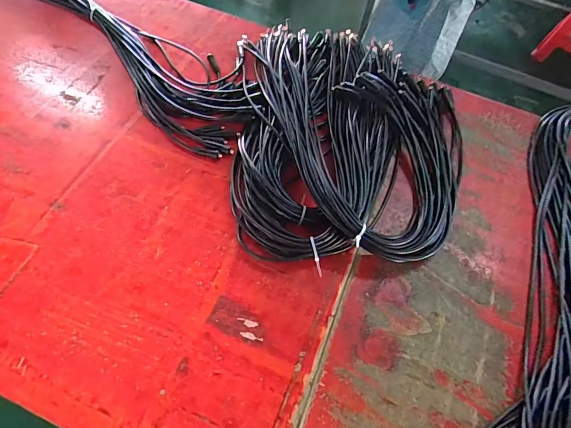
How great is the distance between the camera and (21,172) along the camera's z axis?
91.6 cm

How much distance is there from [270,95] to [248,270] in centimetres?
48.9

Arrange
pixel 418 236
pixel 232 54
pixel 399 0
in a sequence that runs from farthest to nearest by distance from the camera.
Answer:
pixel 399 0 → pixel 232 54 → pixel 418 236

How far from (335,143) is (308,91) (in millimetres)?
175

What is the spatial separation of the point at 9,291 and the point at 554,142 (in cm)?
135.9

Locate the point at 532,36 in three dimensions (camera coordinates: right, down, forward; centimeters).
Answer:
(133.4, -96.3, 214.7)

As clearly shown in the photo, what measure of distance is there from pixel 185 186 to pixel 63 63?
1.866ft

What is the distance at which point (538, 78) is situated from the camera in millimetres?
2199

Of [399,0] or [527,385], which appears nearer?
[527,385]

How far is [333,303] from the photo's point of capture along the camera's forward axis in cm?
83.1

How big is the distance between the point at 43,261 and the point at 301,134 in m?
0.658

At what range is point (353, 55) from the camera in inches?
45.23

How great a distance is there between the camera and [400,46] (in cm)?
153.3

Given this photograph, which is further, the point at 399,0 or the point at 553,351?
the point at 399,0

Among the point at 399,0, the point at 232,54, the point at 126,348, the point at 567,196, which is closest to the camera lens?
the point at 126,348

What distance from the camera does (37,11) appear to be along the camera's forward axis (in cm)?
116.5

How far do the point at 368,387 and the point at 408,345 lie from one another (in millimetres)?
131

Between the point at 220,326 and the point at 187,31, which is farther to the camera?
the point at 187,31

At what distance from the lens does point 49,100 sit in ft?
3.389

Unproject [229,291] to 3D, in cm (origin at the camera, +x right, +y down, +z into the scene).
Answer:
(-12.2, 16.9, 82.8)

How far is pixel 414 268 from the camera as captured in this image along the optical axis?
0.890 meters

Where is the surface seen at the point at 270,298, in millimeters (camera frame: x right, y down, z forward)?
(-34, 184, 832)

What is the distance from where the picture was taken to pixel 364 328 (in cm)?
81.6
